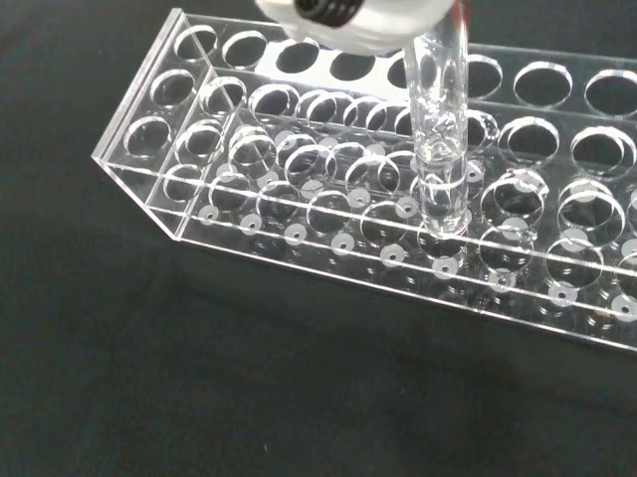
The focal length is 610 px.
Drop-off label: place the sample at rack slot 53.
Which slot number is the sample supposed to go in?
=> The sample should go in slot 53.
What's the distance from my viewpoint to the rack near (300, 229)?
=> 28.1 cm.
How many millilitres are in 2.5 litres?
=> There are 2500 millilitres in 2.5 litres.
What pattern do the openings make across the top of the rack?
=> They form a regular grid of round holes in rows.
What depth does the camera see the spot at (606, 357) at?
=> 23.8 cm.
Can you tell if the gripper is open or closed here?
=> Can't tell, its jaws aren't clearly visible.
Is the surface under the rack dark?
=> Yes, it's dark.
